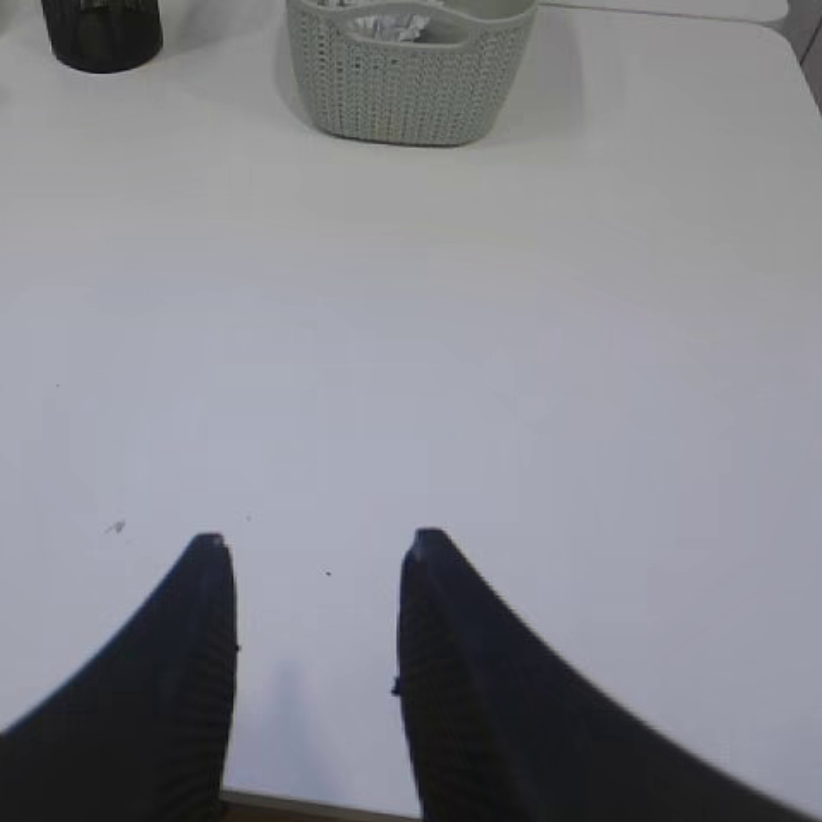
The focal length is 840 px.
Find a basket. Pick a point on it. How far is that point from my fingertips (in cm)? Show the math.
Where the fingertips would meet: pixel (312, 555), depth ≈ 12.1 cm
Basket: pixel (433, 90), depth ≈ 50.3 cm
Forward = object depth - fingertip depth = 50.3 - 12.1 = 38.2 cm
Right of the fingertips ≈ 6.8 cm
Down from the fingertips ≈ -19.7 cm
Distance = √(forward² + right² + down²) = √(38.2² + 6.8² + (-19.7)²) = 43.5 cm
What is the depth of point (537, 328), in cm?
44.6
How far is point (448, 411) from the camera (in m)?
0.411
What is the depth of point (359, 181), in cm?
52.3
